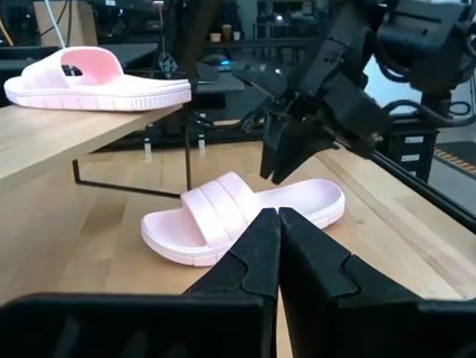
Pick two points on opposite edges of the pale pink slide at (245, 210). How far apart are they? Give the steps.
True span ≈ 24.3 cm
Edge pixels: (146, 243), (331, 182)
Span in pixels = √((331 - 146)² + (243 - 182)²) = 195 px
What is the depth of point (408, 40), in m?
0.316
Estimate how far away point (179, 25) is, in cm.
59.1
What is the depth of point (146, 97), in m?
0.390
